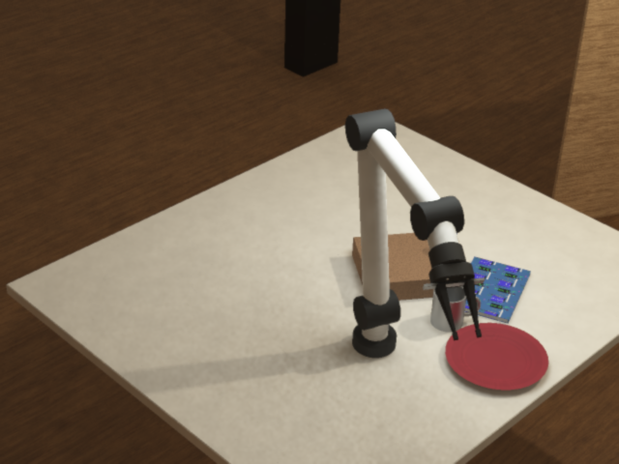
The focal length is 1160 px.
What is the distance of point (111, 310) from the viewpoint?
268.8 centimetres

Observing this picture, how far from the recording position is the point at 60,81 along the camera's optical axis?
4932 mm

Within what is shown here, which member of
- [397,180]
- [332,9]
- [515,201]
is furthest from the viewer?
[332,9]

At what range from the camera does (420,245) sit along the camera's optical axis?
2846 mm

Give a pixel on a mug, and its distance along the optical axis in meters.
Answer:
(456, 306), 2.622 meters

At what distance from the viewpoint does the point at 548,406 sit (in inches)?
132.29

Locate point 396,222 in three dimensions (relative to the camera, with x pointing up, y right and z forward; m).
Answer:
(0.024, 0.225, 3.025)

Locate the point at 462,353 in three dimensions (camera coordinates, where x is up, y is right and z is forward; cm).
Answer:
(-27.1, 34.2, 259.0)

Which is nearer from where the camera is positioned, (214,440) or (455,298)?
(214,440)

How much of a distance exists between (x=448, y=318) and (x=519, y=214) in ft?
3.163

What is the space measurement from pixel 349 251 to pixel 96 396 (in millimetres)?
931

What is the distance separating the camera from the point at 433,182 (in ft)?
10.488

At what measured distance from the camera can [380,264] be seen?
97.87 inches

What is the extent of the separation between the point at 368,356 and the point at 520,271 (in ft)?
1.660

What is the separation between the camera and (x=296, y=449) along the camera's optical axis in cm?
233.9

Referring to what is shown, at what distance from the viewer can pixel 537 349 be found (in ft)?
8.527

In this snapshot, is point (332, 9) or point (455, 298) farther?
point (332, 9)

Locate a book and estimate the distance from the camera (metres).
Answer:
(498,288), 2.784 metres

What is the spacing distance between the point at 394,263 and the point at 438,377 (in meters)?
0.355
